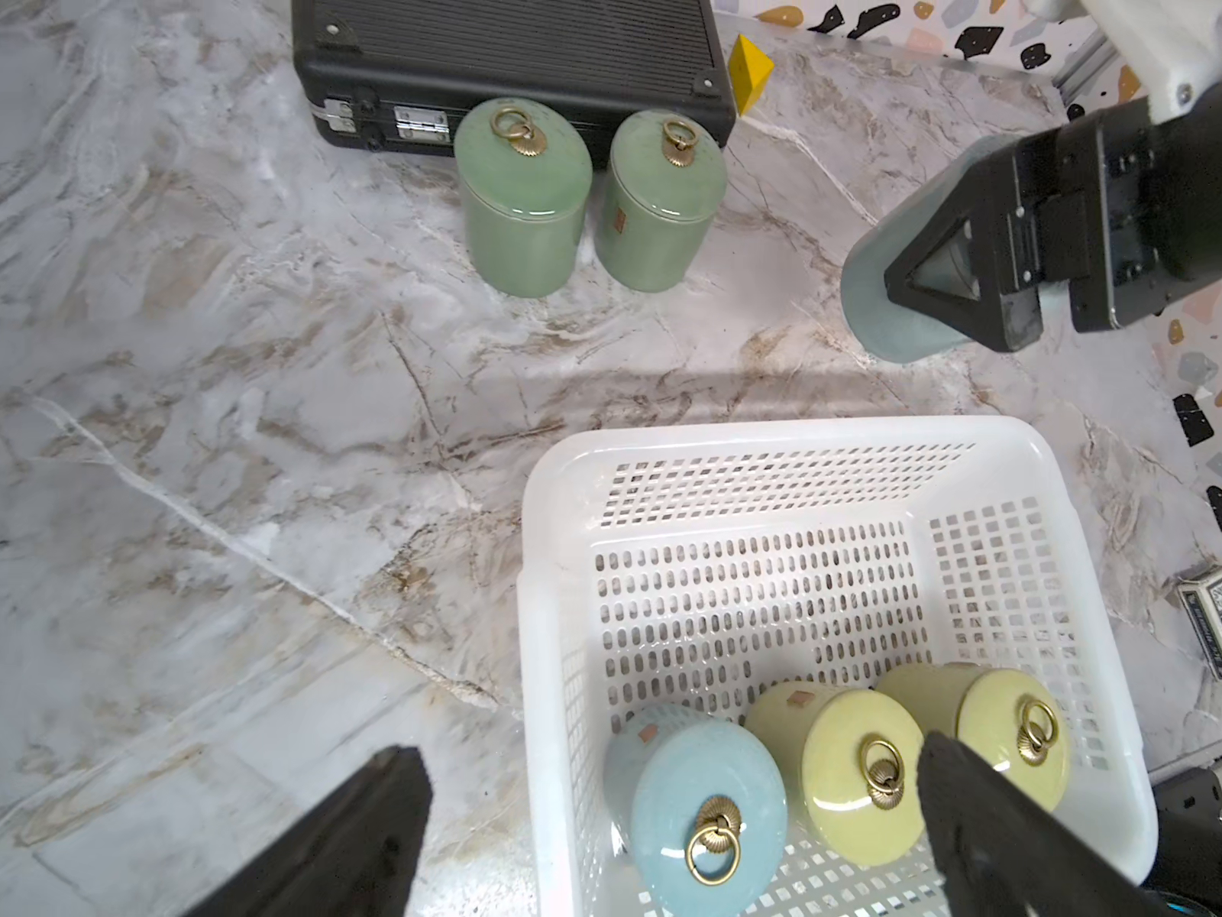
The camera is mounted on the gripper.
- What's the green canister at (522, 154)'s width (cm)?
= 7.4
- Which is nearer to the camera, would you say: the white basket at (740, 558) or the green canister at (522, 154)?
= green canister
